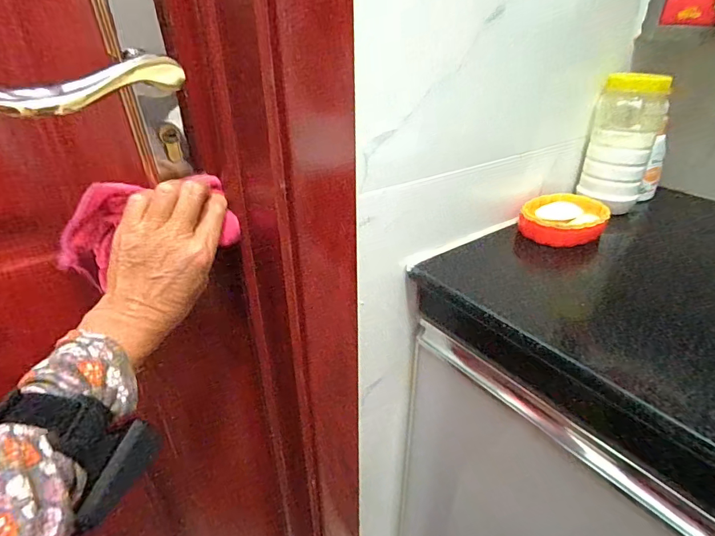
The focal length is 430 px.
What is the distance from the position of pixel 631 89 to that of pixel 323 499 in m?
0.650

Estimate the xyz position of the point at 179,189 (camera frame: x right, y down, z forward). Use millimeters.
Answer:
(-140, -62, 343)

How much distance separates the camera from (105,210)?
13.73 inches

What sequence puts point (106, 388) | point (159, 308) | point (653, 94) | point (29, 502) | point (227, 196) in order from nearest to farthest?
point (29, 502)
point (106, 388)
point (159, 308)
point (227, 196)
point (653, 94)

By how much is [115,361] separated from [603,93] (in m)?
0.640

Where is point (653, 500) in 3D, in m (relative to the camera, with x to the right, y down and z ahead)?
(0.236, 0.186, 0.331)

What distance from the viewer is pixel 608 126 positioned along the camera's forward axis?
1.854 feet

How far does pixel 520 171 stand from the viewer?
0.614m

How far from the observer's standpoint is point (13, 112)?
0.908ft

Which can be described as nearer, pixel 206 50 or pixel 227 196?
pixel 206 50

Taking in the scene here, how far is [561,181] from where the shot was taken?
61.2 cm

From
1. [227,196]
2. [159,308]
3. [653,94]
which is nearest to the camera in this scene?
[159,308]

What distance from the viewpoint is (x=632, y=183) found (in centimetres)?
58.4

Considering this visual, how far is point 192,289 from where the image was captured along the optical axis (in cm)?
34.9

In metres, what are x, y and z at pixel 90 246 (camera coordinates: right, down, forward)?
(-0.212, -0.017, 0.349)

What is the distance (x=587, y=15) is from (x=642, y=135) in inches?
7.79

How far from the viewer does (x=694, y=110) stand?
0.834 meters

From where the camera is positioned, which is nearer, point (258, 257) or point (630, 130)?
point (258, 257)

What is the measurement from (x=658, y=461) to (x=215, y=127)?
443mm

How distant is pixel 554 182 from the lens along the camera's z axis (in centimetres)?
60.9

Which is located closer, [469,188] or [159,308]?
[159,308]

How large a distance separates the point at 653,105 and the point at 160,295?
59.5cm

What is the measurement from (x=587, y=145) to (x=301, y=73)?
468mm
